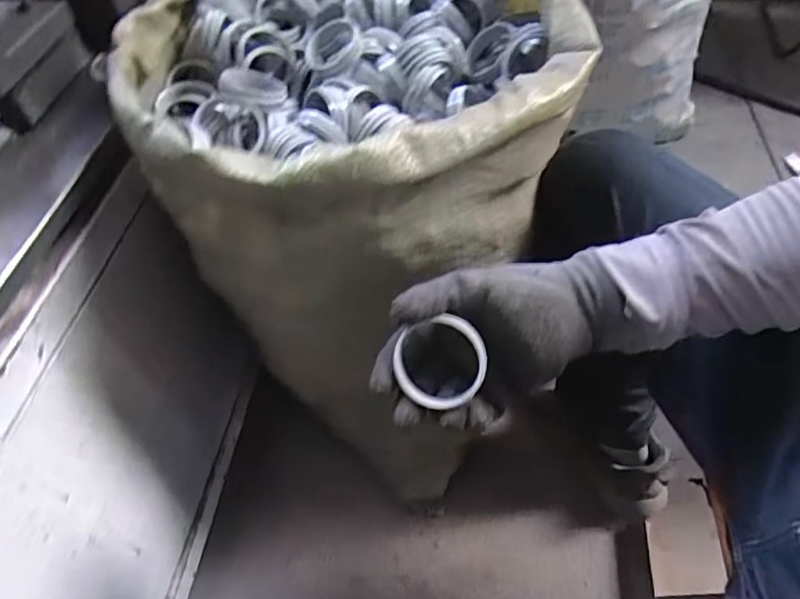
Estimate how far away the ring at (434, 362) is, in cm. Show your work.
Edges: (443, 313), (443, 411)
Physical span ≈ 6.4 cm
Span in the image = 411 - 313 = 98 px
Focal length ≈ 550 px
Distance from the camera = focal length · physical span / span in the image = 550 · 6.4 / 98 = 35.9 cm
